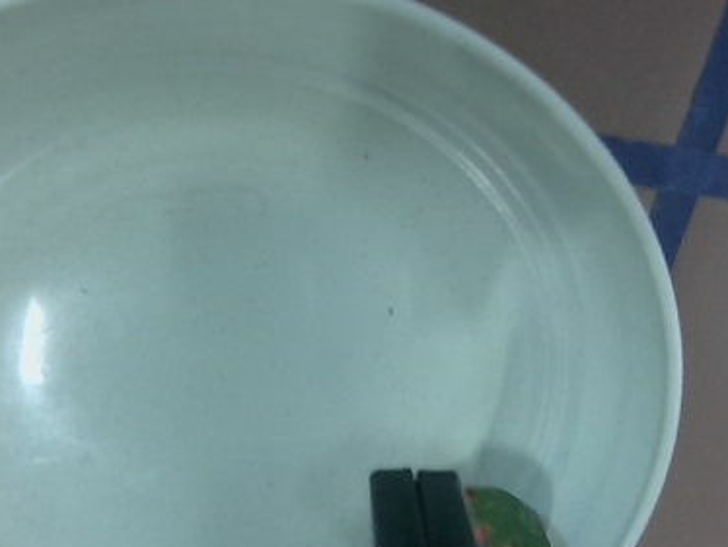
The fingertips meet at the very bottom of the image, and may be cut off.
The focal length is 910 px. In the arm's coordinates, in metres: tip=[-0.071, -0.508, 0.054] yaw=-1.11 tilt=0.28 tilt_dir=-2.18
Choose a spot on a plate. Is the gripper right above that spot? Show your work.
Plate: pixel (152, 248)
Where the gripper would land: (374, 376)
Error right in the image ≈ -0.045 m
Error up in the image ≈ 0.035 m
Image right, in the arm's axes = (cos(yaw), sin(yaw)) = (cos(-1.11), sin(-1.11)) = (0.445, -0.896)
Image up, in the arm's axes = (-sin(yaw), cos(yaw)) = (0.896, 0.445)
Move = error right × image right + error up × image up = -0.045 × (0.445, -0.896) + 0.035 × (0.896, 0.445) = (0.011, 0.056) m
Target = tip + move = (-0.071, -0.508) + (0.011, 0.056) = (-0.060, -0.452) m
Distance to move = √(0.011² + 0.056²) = 0.057 m
Lined up (within 0.02 m)? 0.057 ≥ 0.02, so no
